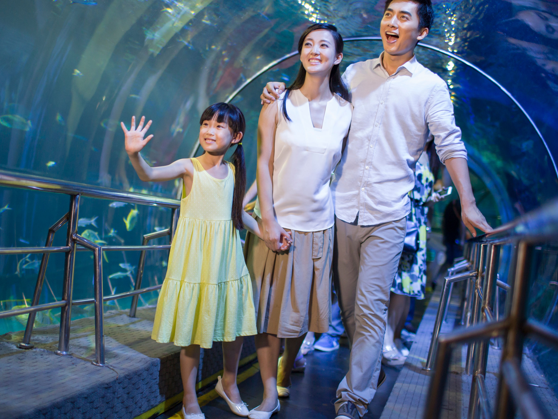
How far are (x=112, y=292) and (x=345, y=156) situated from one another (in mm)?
9848

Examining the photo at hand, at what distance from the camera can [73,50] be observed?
19.3ft

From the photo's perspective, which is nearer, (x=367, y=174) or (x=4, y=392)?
(x=4, y=392)

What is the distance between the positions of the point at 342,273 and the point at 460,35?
4121 millimetres

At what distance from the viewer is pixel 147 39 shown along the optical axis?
577 cm

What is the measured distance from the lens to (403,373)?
2887 millimetres

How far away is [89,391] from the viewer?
66.9 inches

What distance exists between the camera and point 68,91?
20.5 ft

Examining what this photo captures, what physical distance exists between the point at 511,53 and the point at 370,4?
5.54 feet

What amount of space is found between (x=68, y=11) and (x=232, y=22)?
2.18 meters

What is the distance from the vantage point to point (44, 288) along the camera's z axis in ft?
24.7

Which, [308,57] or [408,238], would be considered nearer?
[308,57]

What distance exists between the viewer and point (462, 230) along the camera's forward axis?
28.4 ft

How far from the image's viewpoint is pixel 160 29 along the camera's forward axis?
556cm

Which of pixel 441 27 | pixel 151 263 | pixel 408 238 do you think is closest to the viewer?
pixel 408 238

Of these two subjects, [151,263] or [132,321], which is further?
[151,263]

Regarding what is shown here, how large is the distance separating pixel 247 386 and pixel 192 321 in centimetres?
88

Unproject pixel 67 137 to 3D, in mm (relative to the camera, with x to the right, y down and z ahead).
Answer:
(-3337, -1141, 6506)

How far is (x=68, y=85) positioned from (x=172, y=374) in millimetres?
5292

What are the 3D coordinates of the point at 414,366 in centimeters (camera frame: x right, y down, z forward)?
(96, 112, 310)

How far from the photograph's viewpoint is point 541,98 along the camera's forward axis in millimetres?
5323

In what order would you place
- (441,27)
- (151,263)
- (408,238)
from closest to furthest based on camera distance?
(408,238), (441,27), (151,263)

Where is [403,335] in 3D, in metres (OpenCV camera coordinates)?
(1.30, 1.33, 4.57)
